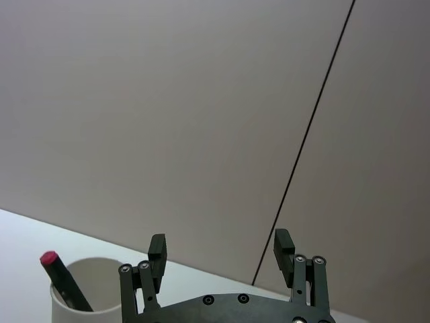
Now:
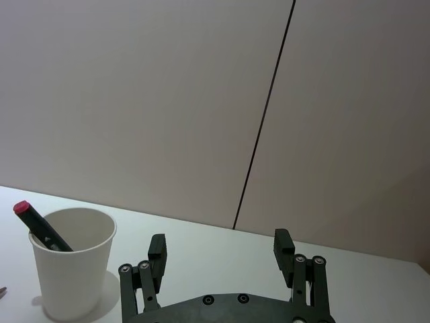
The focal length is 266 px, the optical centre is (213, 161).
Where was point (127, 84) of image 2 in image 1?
[159, 130]
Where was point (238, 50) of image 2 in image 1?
[272, 106]
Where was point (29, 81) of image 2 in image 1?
[68, 121]
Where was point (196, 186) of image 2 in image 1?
[217, 236]
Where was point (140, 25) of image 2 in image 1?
[178, 78]
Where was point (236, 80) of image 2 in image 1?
[267, 135]
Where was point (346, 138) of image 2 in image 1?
[378, 201]
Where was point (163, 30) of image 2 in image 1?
[200, 83]
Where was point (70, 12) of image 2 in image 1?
[115, 62]
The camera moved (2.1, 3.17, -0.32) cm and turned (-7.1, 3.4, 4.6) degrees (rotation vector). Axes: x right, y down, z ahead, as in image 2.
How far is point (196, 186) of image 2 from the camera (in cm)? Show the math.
Match in image 1: (217, 236)
Lens distortion: small
Corrected for the turn = (217, 236) rotated by (7.1, -3.4, -4.6) degrees = (206, 202)
Shift in y = 202 - 186 = 16 px
Pixels from centre = 202 - 161 = 41 px
Depth = (focal length * move down - pixels from centre * move ahead) / shift = (266 * 3.17 - 41 * (-0.32)) / 16 = (843.22 - (-13.12)) / 16 = 856.34 / 16 = 53.5 cm
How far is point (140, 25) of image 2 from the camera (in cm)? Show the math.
Match in image 1: (178, 78)
Lens distortion: small
Corrected for the turn = (178, 78) rotated by (7.1, -3.4, -4.6) degrees = (151, 43)
Shift in y = 43 - 25 = 18 px
Pixels from centre = 43 - 161 = -118 px
Depth = (focal length * move down - pixels from centre * move ahead) / shift = (266 * 3.17 - (-118) * (-0.32)) / 18 = (843.22 - 37.76) / 18 = 805.46 / 18 = 44.7 cm
